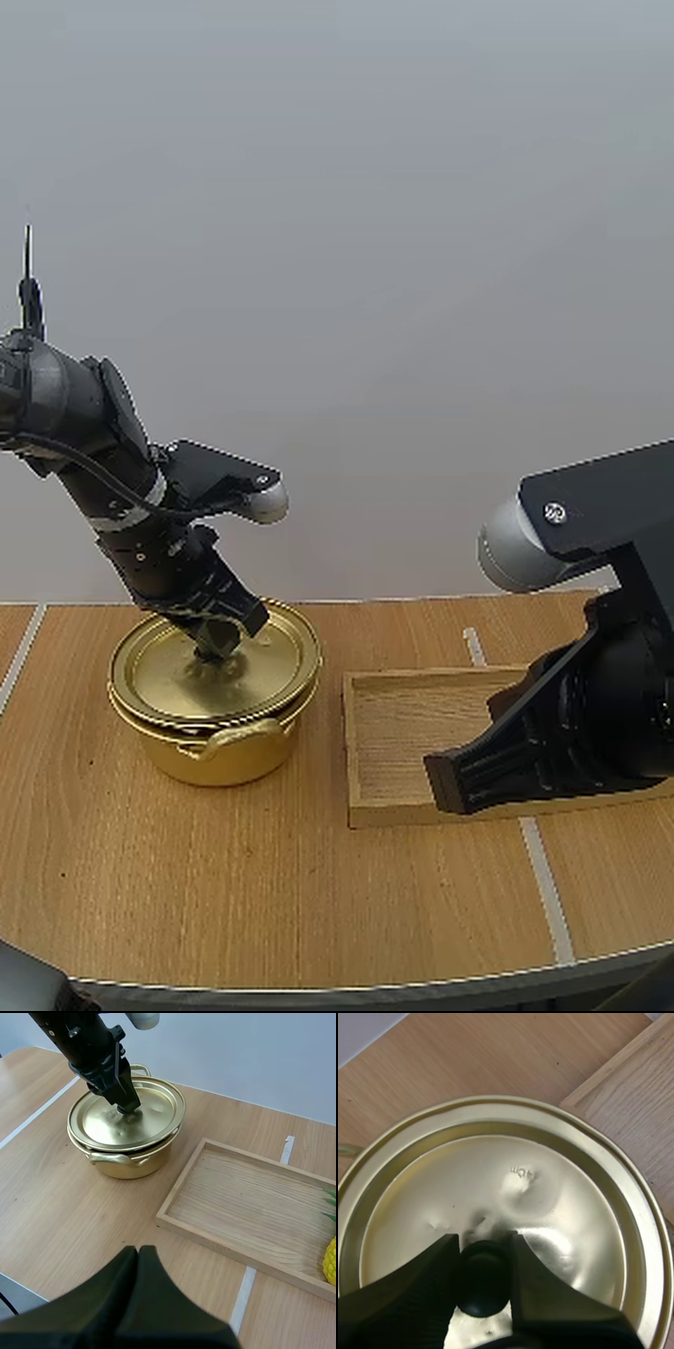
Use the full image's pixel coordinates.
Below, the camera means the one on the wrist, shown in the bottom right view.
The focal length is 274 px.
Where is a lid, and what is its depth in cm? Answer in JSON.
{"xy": [565, 1216], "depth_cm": 14.0}
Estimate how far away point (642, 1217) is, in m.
0.14
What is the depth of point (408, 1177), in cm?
14.2
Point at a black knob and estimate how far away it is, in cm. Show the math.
Pixel: (484, 1278)
Opposite edges: (481, 1241), (481, 1317)
Span in the image = 1317 - 1241 = 76 px
Physical span: about 3.2 cm
Distance from the camera = focal length * physical span / span in the image = 274 * 3.2 / 76 = 11.5 cm
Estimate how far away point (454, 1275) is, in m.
0.12
